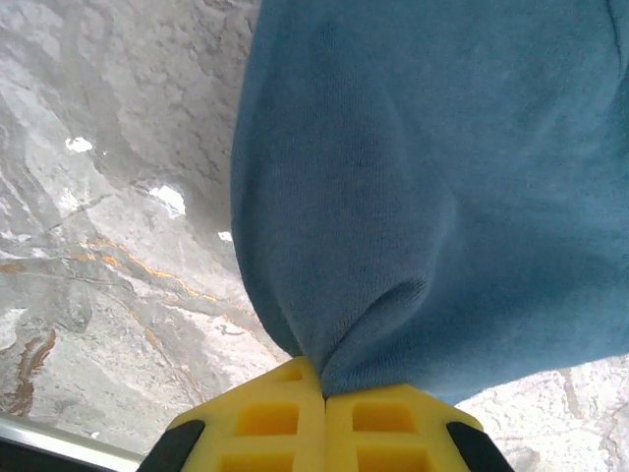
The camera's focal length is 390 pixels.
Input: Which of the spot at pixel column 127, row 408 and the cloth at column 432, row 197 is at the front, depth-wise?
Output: The cloth at column 432, row 197.
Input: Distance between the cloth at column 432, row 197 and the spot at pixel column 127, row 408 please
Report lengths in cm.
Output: 13.7 centimeters.
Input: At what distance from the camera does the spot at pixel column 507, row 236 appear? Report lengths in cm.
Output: 13.4 centimeters.
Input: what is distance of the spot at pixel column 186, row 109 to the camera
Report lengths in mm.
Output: 105 millimeters.
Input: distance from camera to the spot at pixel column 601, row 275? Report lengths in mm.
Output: 143 millimeters.
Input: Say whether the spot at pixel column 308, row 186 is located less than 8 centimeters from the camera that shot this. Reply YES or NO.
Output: NO.
